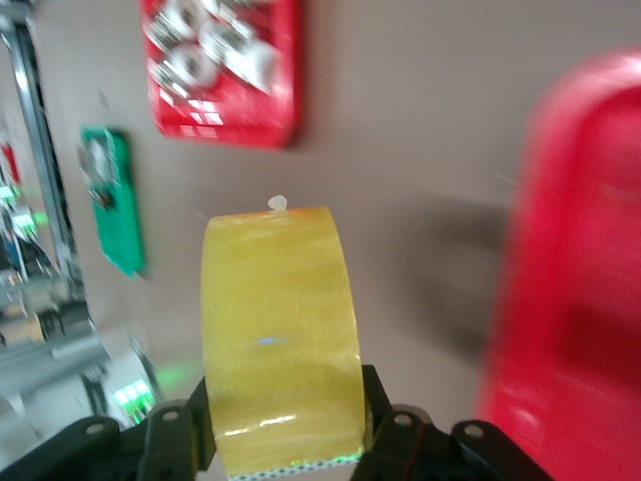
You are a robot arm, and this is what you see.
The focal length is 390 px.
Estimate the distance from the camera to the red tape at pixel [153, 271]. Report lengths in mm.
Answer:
no red tape in view
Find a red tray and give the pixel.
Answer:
[581, 301]
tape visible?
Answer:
yes
